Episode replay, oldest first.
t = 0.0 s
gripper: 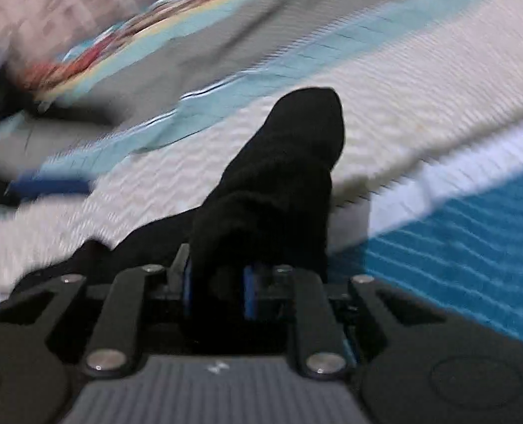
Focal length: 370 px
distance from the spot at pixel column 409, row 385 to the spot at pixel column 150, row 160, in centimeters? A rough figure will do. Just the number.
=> 62
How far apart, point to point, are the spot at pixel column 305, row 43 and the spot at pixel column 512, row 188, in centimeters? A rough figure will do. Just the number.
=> 45
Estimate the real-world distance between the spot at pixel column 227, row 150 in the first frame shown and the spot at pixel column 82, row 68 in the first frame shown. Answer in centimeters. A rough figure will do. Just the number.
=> 94
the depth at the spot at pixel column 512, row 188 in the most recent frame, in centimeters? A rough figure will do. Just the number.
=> 25
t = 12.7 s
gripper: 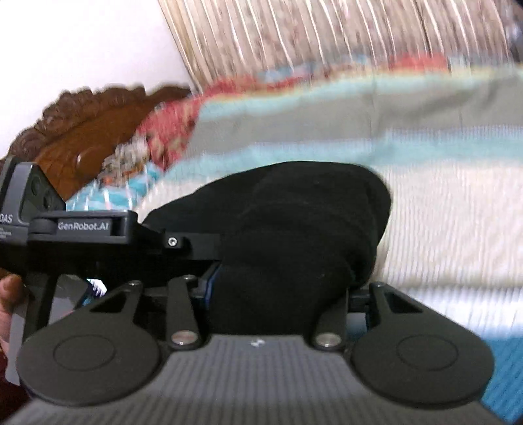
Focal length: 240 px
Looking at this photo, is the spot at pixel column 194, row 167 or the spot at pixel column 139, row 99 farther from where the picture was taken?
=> spot at pixel column 139, row 99
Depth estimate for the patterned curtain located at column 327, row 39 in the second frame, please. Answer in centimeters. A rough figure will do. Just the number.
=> 101
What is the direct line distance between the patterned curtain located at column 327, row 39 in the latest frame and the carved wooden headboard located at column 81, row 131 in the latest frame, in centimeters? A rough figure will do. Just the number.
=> 131
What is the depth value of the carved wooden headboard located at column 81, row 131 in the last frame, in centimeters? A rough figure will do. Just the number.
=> 91
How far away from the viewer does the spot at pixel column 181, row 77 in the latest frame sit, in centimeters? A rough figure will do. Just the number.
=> 143
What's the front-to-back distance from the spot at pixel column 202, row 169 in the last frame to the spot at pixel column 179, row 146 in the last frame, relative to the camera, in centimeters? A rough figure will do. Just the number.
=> 14
